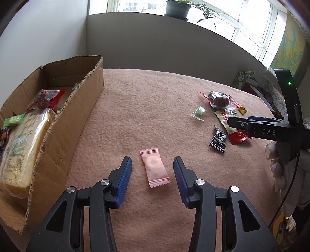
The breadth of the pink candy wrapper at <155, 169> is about 2.1 cm.
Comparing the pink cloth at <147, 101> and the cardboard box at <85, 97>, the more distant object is the pink cloth.
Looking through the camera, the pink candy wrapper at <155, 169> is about 12.2 cm away.
